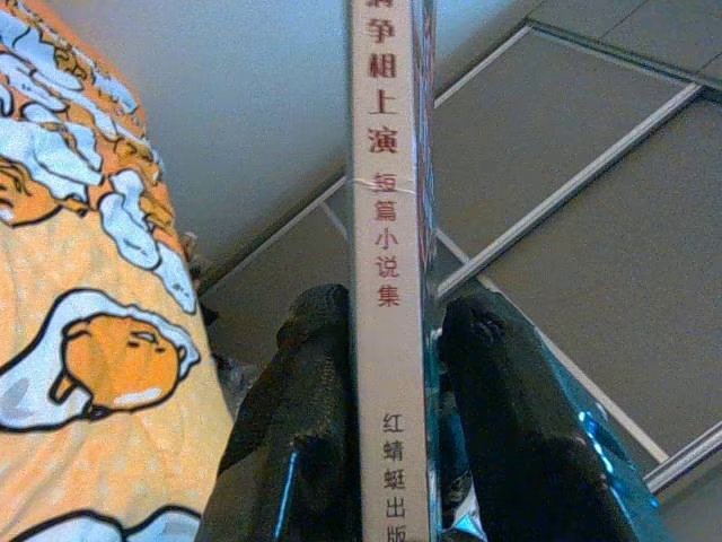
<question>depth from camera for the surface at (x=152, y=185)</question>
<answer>842 millimeters</answer>
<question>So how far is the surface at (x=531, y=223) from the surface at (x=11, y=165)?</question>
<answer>1179 millimeters</answer>
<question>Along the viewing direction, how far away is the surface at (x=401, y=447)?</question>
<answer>63 millimeters</answer>
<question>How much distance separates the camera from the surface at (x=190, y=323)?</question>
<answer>623 millimeters</answer>
